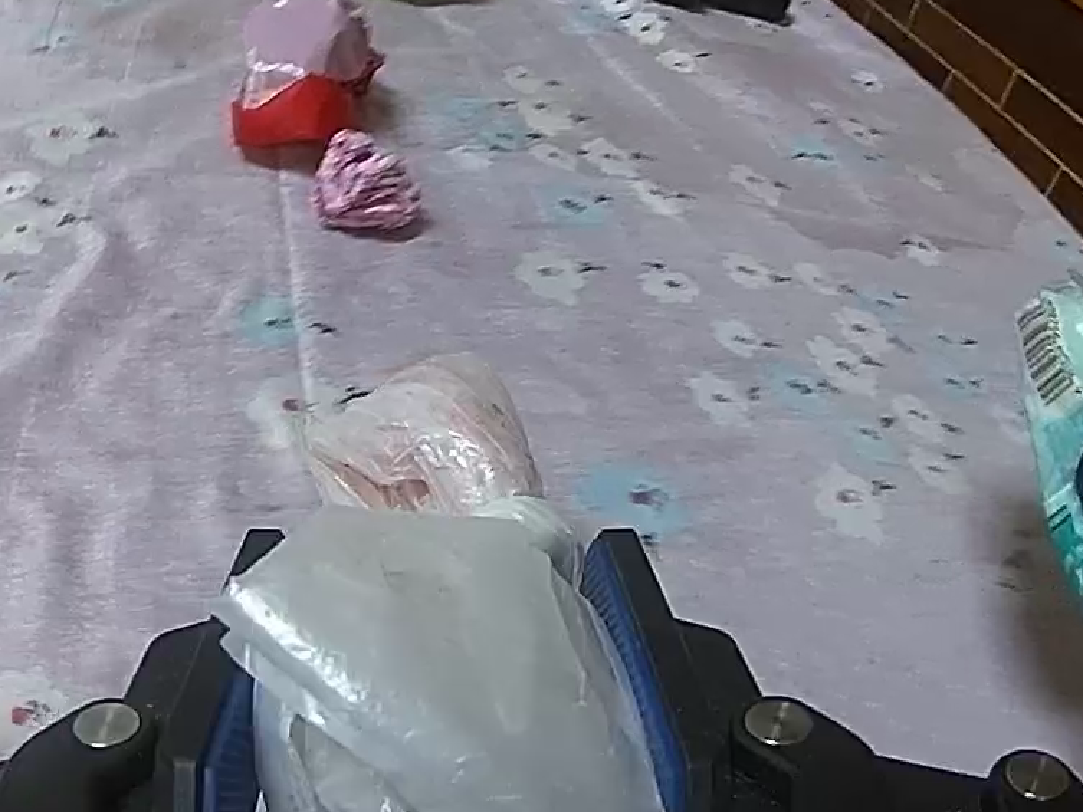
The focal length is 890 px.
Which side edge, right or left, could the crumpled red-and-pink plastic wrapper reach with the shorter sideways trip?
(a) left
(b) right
a

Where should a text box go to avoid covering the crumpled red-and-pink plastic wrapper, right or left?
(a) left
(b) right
b

